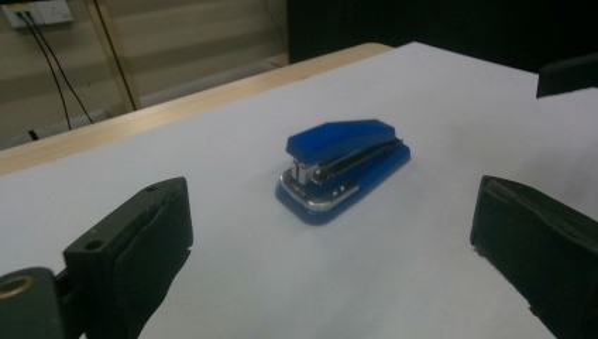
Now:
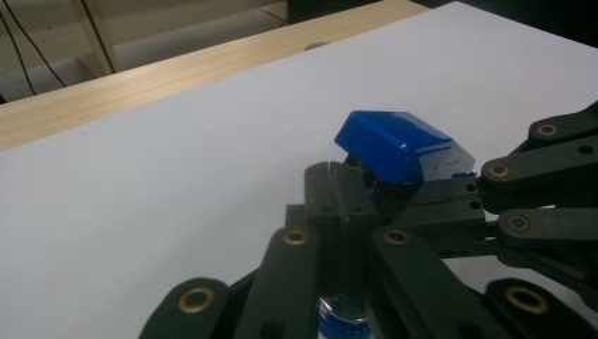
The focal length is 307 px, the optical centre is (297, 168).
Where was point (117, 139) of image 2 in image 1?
[174, 136]
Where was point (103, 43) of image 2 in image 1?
[131, 94]
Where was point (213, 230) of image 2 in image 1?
[238, 178]
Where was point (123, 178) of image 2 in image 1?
[180, 155]
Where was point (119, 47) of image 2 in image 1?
[144, 97]
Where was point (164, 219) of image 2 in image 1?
[208, 174]
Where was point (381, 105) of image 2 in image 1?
[349, 110]
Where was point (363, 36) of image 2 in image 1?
[339, 69]
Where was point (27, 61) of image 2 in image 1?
[70, 112]
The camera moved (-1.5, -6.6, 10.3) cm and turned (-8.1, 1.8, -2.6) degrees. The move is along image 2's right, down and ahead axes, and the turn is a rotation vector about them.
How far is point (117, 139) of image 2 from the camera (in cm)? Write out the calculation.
Same point in image 1: (174, 136)
Lens distortion: small
Without the rotation = (174, 136) rotated by (8.1, -1.8, 2.6) degrees = (162, 84)
Disparity in y = 84 - 139 = -55 px
Pixels from centre = 84 - 168 = -84 px
Depth = (focal length · move down - pixels from centre · move ahead) / disparity = (307 · (-6.6) - (-84) · 10.3) / (-55) = (-2026.2 - (-865.2)) / (-55) = -1161 / (-55) = 21.1 cm
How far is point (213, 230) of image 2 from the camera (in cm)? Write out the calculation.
Same point in image 1: (238, 178)
Lens distortion: small
Without the rotation = (238, 178) rotated by (8.1, -1.8, 2.6) degrees = (228, 131)
Disparity in y = 131 - 230 = -99 px
Pixels from centre = 131 - 168 = -37 px
Depth = (focal length · move down - pixels from centre · move ahead) / disparity = (307 · (-6.6) - (-37) · 10.3) / (-99) = (-2026.2 - (-381.1)) / (-99) = -1645.1 / (-99) = 16.6 cm
